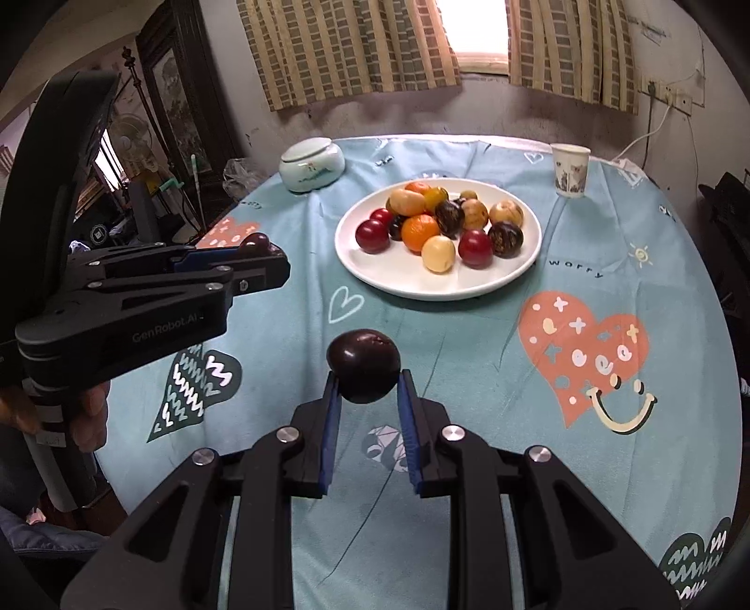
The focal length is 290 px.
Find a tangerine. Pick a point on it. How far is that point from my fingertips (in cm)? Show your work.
Where the fingertips would meet: at (373, 386), depth ≈ 12.9 cm
Tangerine: at (417, 229), depth ≈ 31.6 cm
Ahead = object depth - fingertip depth = 31.6 - 12.9 = 18.7 cm
Right of the fingertips ≈ 5.1 cm
Down from the fingertips ≈ -12.3 cm
Straight-line distance = sqrt(ahead^2 + right^2 + down^2) = sqrt(18.7^2 + 5.1^2 + (-12.3)^2) = 23.0 cm
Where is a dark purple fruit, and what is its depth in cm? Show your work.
Location: (365, 361)
Edges: (352, 330), (379, 398)
Apparent size = sqrt((379 - 352)^2 + (398 - 330)^2) = 73 px
Actual size ≈ 3.0 cm
Depth = focal length * actual size / apparent size = 290 * 3.0 / 73 = 11.9 cm
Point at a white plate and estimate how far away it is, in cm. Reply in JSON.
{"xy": [397, 272], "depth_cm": 32.2}
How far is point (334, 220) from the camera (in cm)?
43.6
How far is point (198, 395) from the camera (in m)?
0.274
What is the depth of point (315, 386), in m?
0.256
